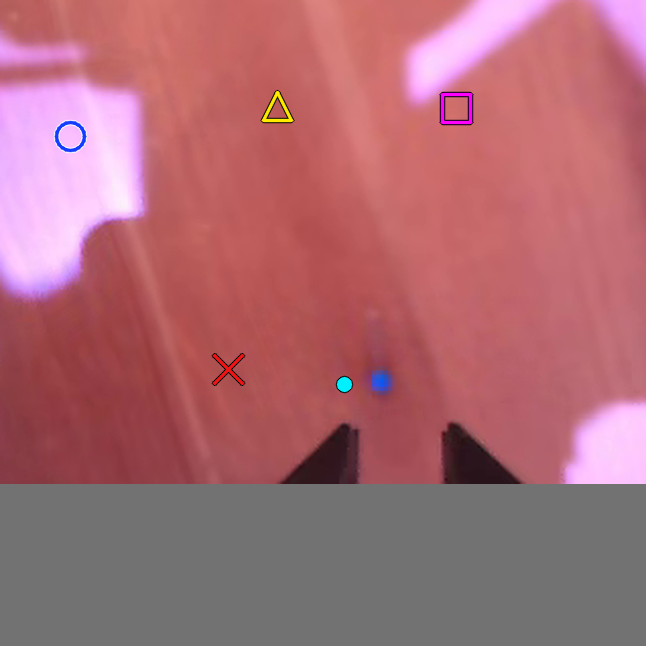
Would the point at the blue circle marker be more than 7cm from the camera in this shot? yes
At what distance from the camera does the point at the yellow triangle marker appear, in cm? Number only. 16.9
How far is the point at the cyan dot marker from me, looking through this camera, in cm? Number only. 17.4
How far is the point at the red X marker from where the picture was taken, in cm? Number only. 17.3
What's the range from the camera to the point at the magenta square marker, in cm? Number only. 17.1
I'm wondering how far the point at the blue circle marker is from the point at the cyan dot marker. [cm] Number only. 6.7
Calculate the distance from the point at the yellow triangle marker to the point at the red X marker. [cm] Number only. 5.0
